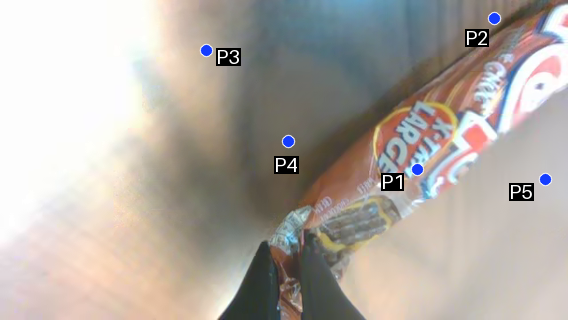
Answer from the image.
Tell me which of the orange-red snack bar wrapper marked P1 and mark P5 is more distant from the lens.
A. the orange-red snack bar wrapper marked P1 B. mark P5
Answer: B
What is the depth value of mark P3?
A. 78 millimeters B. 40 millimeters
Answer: A
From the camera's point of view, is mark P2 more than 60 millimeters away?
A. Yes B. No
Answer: A
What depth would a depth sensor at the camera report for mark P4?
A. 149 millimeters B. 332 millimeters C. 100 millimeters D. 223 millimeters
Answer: C
